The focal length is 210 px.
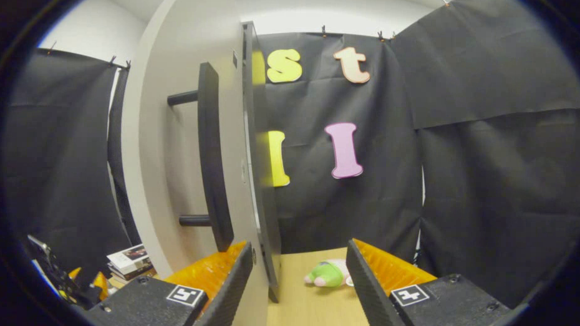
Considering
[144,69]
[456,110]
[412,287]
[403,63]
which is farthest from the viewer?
[403,63]

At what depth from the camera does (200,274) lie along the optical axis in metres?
0.090

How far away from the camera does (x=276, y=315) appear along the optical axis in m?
0.451

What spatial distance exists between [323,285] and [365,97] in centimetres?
99.6

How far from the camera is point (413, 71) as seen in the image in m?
0.832

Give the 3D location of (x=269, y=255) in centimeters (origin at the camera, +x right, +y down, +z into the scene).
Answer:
(-5.2, 26.0, 44.4)

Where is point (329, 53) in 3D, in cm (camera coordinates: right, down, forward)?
(22.5, -73.0, 99.8)

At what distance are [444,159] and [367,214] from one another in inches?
20.65

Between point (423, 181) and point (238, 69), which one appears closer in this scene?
point (238, 69)

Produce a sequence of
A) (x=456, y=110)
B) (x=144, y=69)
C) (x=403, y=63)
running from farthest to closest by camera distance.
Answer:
(x=403, y=63) → (x=456, y=110) → (x=144, y=69)

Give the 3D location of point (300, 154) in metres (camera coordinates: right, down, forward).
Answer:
(0.055, -0.050, 0.997)

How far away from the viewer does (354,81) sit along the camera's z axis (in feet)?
3.188

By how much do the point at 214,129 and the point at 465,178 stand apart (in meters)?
0.989

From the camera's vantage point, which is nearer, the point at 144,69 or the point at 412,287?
the point at 412,287

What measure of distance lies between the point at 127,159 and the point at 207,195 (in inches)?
2.19

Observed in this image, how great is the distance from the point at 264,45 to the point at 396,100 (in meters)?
0.843

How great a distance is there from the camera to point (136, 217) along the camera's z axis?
8.9cm

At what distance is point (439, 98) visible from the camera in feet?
2.329

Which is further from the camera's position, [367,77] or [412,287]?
[367,77]

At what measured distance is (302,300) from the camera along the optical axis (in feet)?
1.716

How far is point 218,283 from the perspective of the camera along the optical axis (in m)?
0.083

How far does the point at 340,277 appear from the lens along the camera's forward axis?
0.541 meters

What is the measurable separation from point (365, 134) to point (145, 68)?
100.1 centimetres
